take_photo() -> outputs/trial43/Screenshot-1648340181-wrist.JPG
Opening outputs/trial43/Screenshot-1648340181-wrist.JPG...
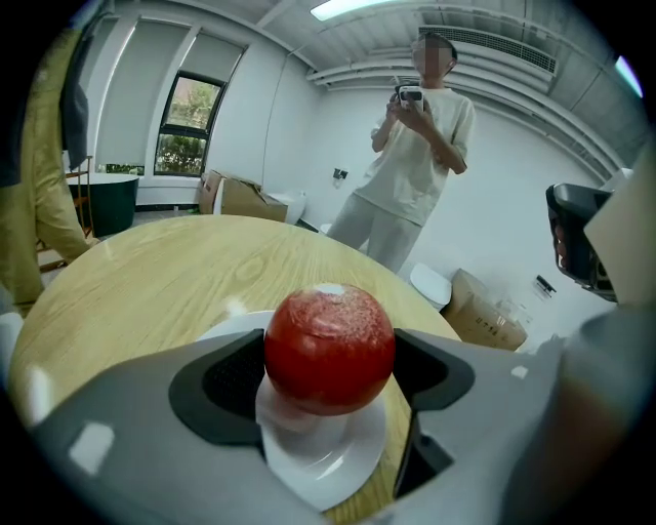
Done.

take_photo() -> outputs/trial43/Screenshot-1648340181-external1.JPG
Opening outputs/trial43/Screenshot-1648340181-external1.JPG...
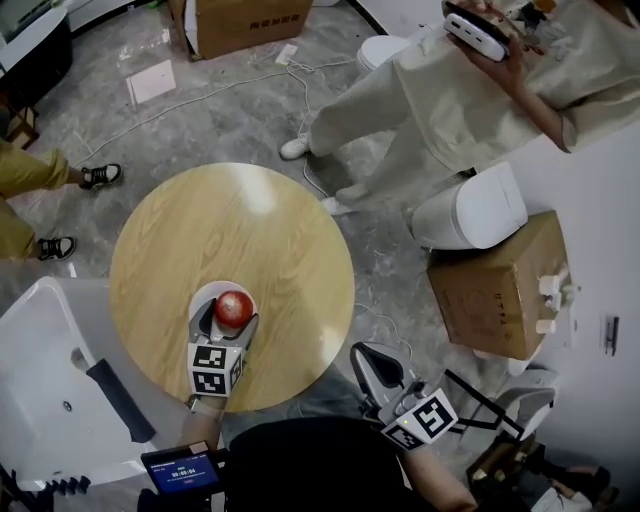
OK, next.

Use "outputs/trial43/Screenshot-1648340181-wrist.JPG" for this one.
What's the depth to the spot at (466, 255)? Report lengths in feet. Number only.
4.4
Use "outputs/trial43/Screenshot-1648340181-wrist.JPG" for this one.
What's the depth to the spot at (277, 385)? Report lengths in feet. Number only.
0.3
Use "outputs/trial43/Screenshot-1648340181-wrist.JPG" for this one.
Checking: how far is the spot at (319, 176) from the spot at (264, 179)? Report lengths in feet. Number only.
3.0
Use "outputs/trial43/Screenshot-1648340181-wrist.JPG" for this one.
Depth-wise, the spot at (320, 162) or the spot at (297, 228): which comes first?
spot at (297, 228)
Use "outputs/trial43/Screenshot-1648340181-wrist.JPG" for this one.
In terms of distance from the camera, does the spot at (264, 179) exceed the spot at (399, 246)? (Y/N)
Y.
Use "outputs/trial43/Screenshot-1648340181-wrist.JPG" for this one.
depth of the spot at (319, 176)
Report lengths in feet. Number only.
7.6
